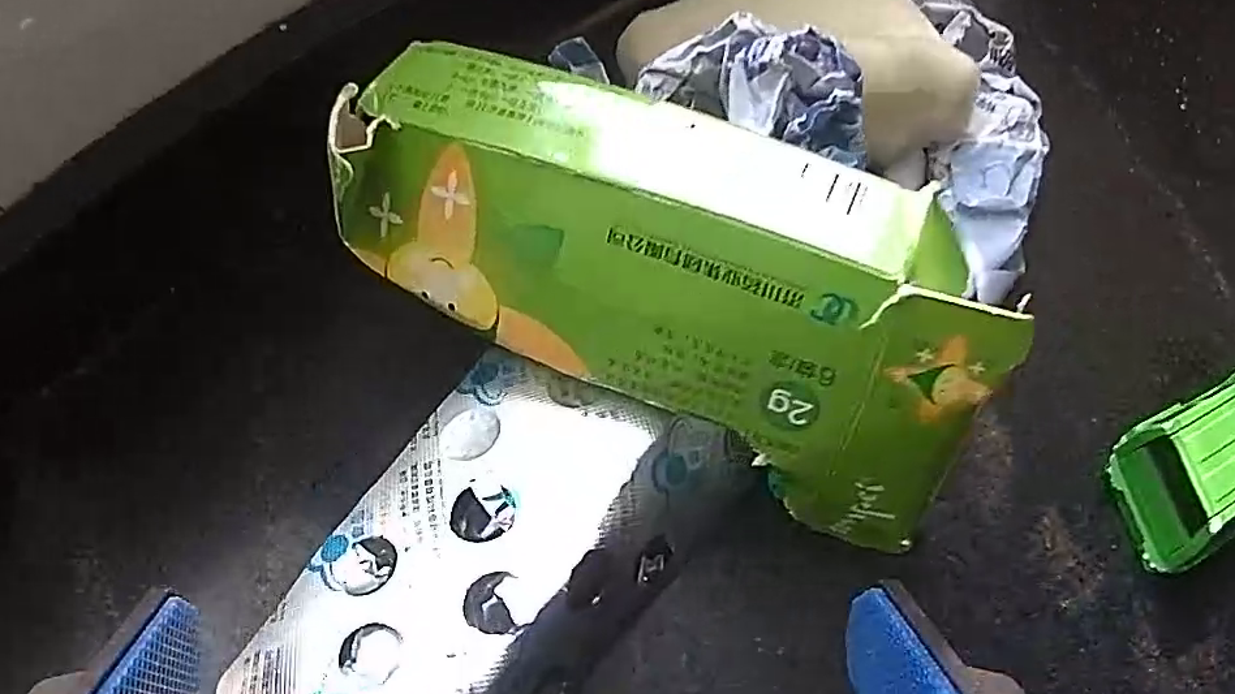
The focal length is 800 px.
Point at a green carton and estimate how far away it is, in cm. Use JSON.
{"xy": [661, 253], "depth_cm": 11.9}
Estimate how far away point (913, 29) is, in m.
0.17
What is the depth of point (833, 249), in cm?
10.7
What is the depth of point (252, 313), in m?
0.19
